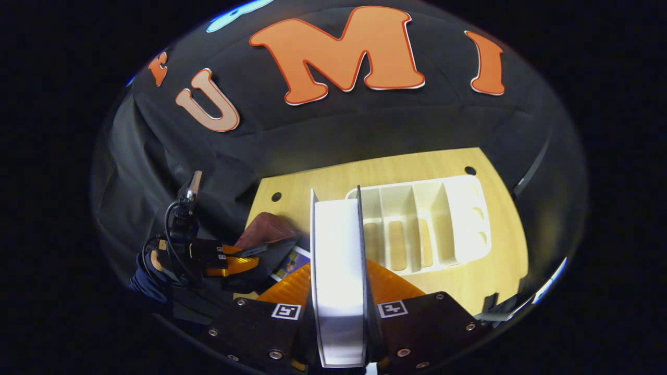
Which one is closer to the lens, the surface at [315, 288] or the surface at [439, 128], in this image?
Answer:
Comparing the surface at [315, 288] with the surface at [439, 128], the nearer to the camera is the surface at [315, 288].
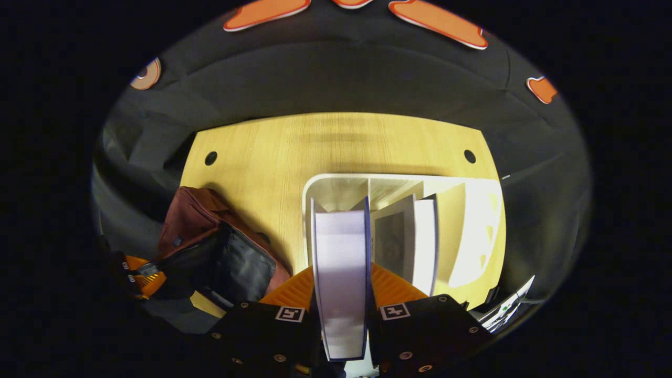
Which one is closer to the lens, the surface at [460, 217] or the surface at [384, 156], in this image?
Answer:
Comparing the surface at [460, 217] with the surface at [384, 156], the nearer to the camera is the surface at [460, 217].
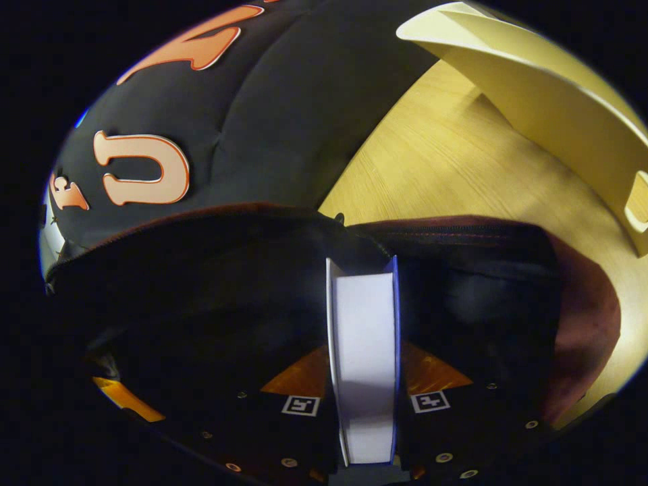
Which one is closer to the lens, the surface at [476, 394] or the surface at [509, 212], in this image?
Answer:
Comparing the surface at [476, 394] with the surface at [509, 212], the nearer to the camera is the surface at [476, 394].
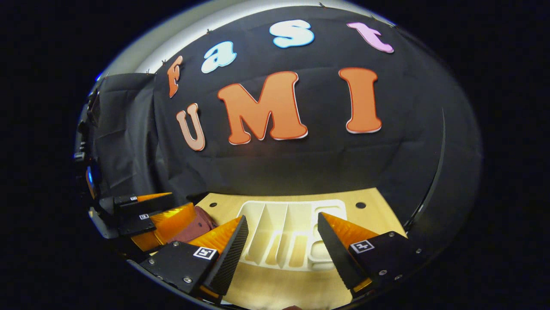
Which one is closer to the lens, the surface at [365, 106] or the surface at [227, 229], in this image?
Answer:
Comparing the surface at [365, 106] with the surface at [227, 229], the nearer to the camera is the surface at [227, 229].
